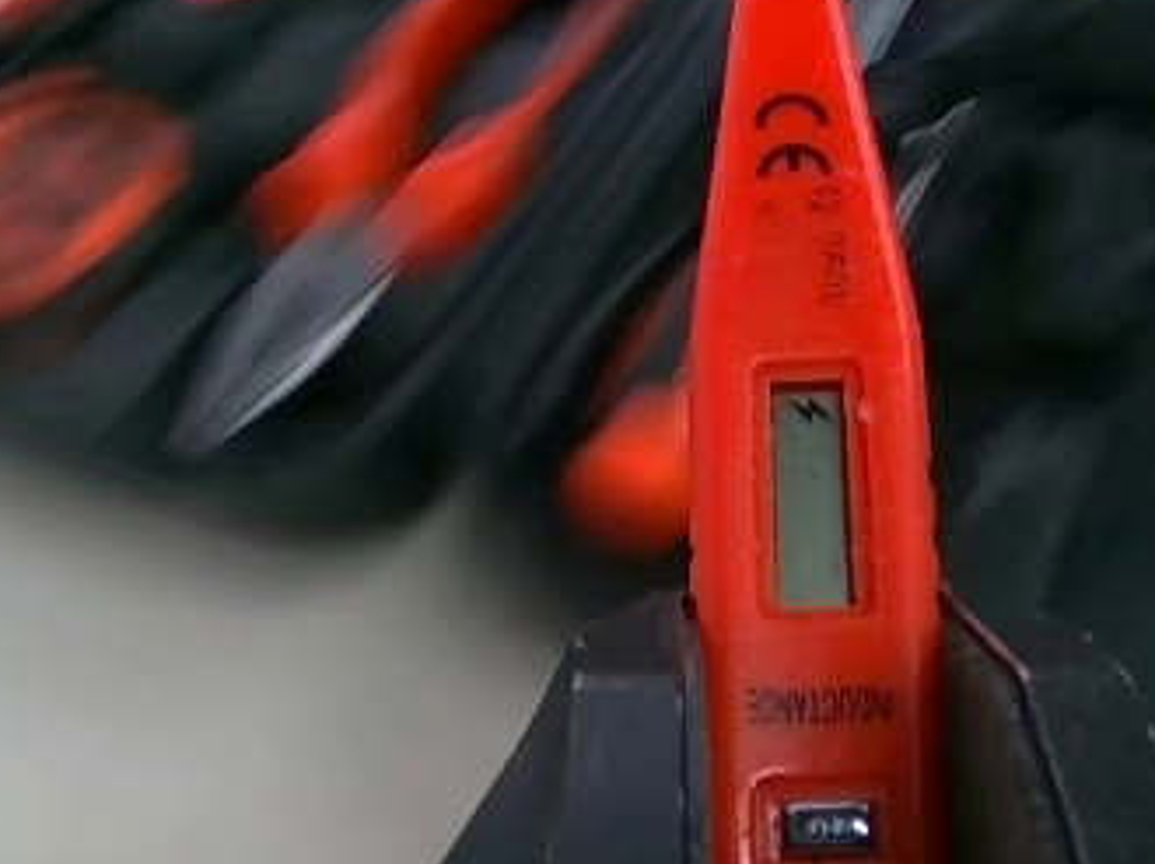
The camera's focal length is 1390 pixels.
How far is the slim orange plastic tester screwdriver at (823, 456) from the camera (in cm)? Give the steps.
True span ≈ 1.5 cm
Opposite edges: (695, 462), (926, 452)
Apparent span = √((926 − 695)² + (462 − 452)²) = 231 px
Depth = focal length × true span / apparent span = 1390 × 1.5 / 231 = 9.0 cm
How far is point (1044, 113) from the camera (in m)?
0.256
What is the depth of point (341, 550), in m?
0.217
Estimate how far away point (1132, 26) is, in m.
0.272
